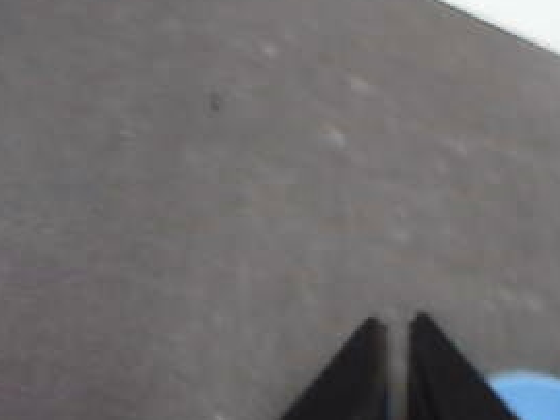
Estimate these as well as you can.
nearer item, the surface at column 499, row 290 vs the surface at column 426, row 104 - the surface at column 499, row 290
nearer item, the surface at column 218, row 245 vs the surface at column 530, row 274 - the surface at column 218, row 245
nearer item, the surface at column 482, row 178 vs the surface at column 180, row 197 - the surface at column 180, row 197
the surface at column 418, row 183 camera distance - 22.0 inches
